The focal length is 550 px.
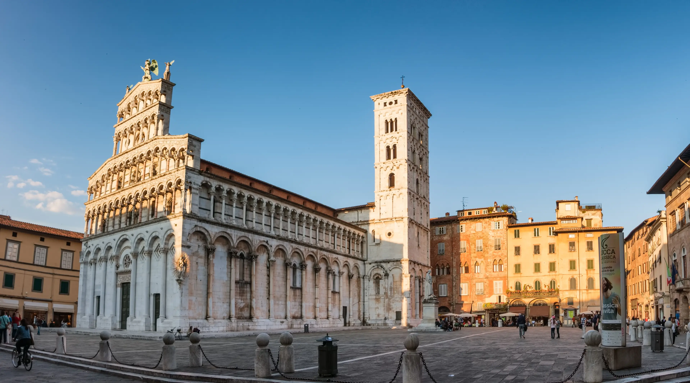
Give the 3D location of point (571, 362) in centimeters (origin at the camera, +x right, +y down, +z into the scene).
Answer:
(649, 491, 1573)

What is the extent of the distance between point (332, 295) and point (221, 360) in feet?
107

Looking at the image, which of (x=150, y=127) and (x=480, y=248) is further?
(x=480, y=248)

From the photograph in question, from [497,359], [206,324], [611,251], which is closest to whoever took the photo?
[611,251]

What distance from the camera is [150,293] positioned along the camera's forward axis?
35000 millimetres

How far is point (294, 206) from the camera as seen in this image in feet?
149

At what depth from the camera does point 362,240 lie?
57.2 meters

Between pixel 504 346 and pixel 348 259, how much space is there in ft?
103

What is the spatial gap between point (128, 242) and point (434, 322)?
75.6 ft

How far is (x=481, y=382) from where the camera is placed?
40.2ft

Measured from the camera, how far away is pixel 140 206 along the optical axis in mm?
38094

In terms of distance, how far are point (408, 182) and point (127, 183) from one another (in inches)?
1099

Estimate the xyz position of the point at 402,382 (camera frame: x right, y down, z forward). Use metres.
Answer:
(1.27, 4.21, 12.12)

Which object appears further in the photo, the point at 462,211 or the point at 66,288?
the point at 462,211

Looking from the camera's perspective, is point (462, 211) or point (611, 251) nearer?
point (611, 251)

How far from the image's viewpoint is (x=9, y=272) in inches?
1838

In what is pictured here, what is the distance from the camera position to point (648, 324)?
839 inches

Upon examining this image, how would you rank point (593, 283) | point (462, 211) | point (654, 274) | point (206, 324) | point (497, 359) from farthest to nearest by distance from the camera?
1. point (462, 211)
2. point (593, 283)
3. point (654, 274)
4. point (206, 324)
5. point (497, 359)

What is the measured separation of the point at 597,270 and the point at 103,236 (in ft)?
156

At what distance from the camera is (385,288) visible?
55.1m

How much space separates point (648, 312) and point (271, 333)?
35755 mm

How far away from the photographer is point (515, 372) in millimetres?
13789

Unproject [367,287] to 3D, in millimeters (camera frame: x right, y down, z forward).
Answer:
(2249, 9823, 56000)
